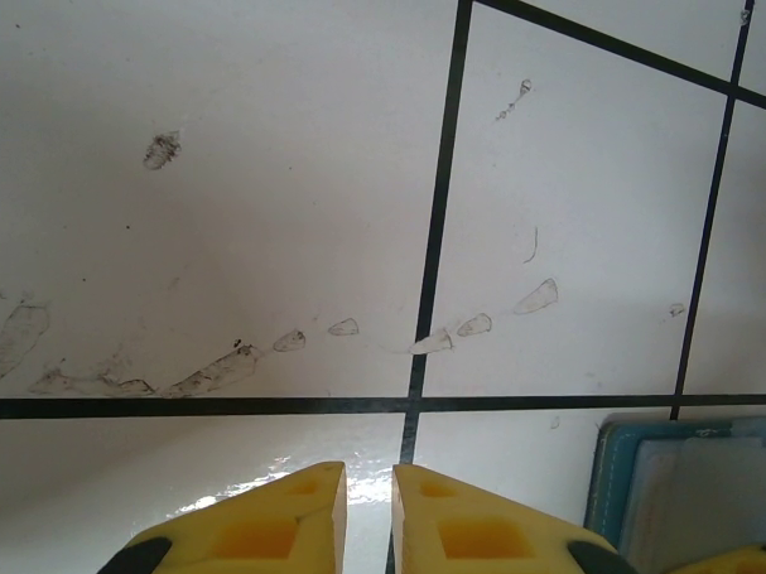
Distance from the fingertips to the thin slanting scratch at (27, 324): 0.070 m.
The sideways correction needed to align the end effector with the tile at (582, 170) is 0.058 m to the right.
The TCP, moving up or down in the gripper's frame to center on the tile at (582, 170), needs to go 0.045 m up.
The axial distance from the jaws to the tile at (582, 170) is 0.070 m.
